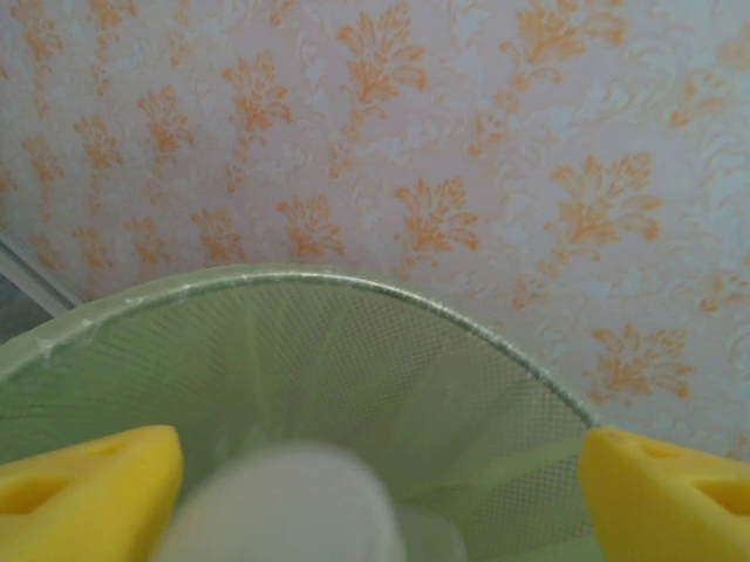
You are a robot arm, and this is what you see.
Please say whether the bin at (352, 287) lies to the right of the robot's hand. No
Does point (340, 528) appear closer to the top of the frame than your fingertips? No.
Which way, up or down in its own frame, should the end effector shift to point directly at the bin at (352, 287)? To aim directly at the bin at (352, 287), the end effector must shift, in its own frame, down.
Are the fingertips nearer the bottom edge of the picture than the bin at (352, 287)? Yes.
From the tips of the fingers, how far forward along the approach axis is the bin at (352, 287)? In the pointing direction, the distance still to close between the jaws and the bin at (352, 287) is 11.1 centimeters.
